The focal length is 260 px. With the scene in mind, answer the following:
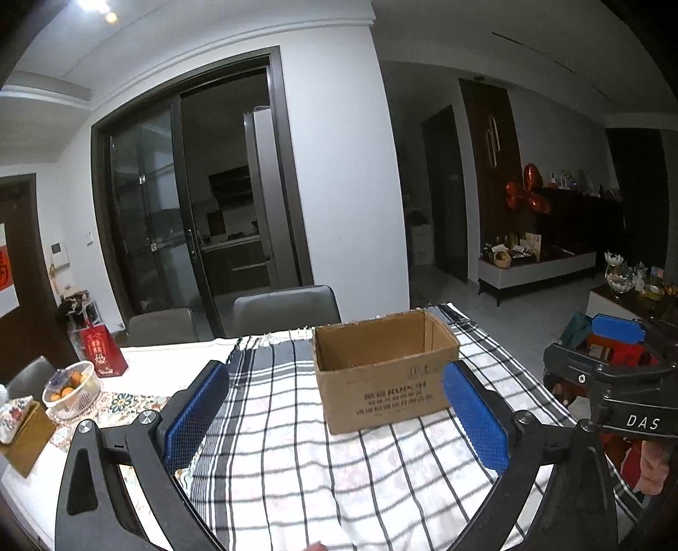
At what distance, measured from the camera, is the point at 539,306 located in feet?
6.45

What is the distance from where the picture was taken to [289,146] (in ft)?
4.28

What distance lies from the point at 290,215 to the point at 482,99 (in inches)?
93.22

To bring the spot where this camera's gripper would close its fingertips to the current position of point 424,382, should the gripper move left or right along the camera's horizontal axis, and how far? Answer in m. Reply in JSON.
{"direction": "right", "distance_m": 0.143}

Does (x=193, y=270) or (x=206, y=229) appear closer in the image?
(x=193, y=270)

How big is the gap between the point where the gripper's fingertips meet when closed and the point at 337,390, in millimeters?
270

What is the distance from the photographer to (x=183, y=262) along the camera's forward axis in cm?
157.2

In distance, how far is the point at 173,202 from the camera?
1430 mm

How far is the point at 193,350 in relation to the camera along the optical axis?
30.06 inches

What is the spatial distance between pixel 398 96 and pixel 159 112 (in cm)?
281.9

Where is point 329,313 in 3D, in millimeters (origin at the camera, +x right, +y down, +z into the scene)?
(-23, 85, 861)

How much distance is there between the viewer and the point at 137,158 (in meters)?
1.28

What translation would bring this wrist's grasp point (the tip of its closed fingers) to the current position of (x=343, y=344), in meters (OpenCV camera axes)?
(0.016, 0.076, 0.379)

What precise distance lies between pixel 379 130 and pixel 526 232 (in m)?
2.06

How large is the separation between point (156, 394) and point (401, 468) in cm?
63.6

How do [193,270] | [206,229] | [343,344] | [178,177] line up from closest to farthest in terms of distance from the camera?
[343,344] < [178,177] < [193,270] < [206,229]

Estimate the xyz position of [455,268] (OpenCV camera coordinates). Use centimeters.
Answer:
(151.3, -24.4, 304.6)

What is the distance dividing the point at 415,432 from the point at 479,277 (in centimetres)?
247.0

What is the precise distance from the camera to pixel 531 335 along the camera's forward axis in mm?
1596

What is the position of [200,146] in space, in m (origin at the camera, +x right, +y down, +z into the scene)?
(-1.938, -2.025, 2.970)

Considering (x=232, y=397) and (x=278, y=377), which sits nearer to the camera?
(x=232, y=397)

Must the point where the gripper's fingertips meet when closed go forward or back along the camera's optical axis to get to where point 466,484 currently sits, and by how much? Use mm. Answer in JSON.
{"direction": "forward", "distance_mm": 135}

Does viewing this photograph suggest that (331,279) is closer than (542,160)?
Yes

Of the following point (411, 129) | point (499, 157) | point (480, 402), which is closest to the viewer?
point (480, 402)

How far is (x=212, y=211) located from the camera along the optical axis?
3414 mm

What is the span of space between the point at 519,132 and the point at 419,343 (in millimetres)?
2968

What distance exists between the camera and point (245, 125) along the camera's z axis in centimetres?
145.8
